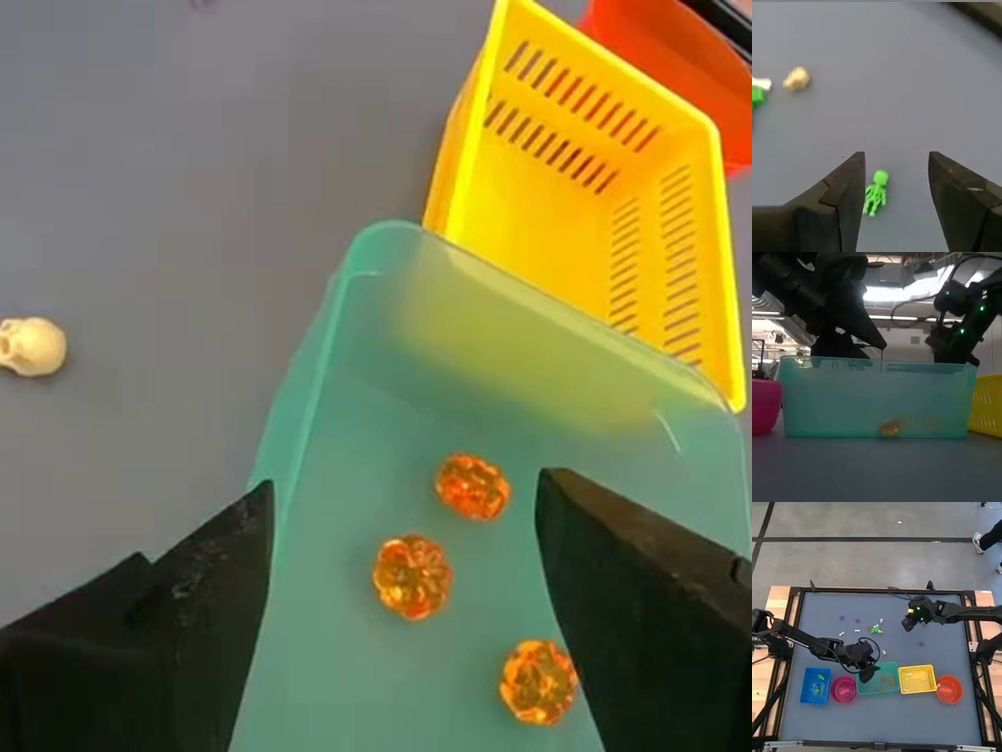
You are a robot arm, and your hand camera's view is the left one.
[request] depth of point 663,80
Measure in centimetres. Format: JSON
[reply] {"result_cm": 39}
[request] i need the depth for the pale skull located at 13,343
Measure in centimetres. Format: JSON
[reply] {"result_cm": 17}
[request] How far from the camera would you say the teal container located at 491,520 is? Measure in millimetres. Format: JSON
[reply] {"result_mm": 228}
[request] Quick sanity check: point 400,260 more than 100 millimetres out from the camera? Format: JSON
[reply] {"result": true}
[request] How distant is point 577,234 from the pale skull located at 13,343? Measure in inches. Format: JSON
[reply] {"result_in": 9}
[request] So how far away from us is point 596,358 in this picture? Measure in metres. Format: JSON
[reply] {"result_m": 0.20}
